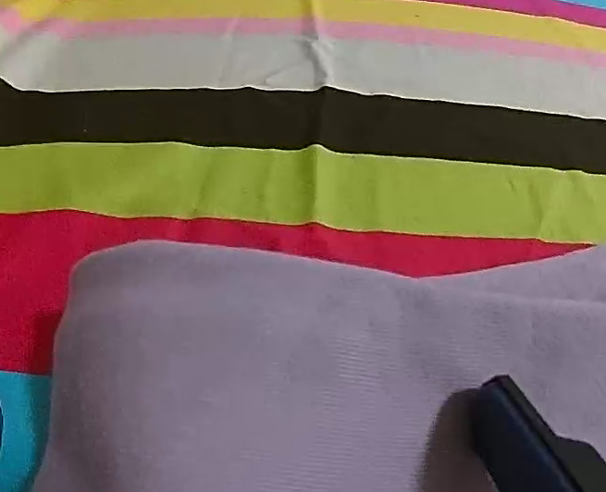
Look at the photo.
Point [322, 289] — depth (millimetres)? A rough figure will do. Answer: 131 millimetres
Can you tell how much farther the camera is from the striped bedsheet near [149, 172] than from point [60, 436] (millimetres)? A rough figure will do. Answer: 105 millimetres
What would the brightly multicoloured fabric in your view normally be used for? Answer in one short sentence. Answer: It would normally be used to cover a bed or a similar surface.
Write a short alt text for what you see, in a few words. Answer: Greyish-purple cloth lying on colourful striped fabric
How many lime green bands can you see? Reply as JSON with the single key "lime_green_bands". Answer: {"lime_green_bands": 1}
